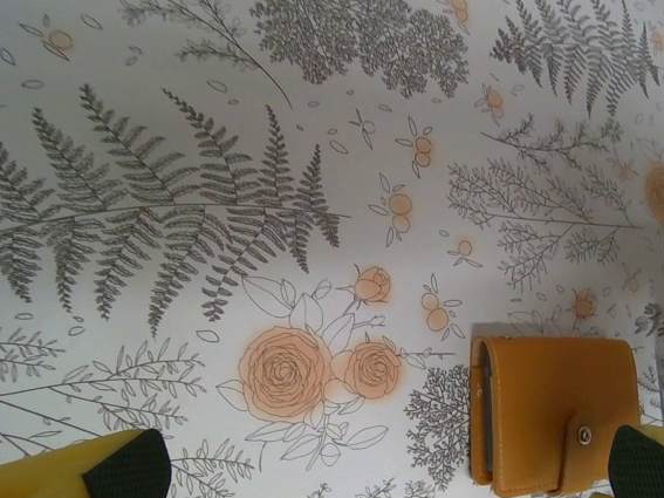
The forward distance from the fingertips along the tool axis to the card holder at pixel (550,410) is 109 millimetres.
To bring the tool in line with the card holder, nudge it right.
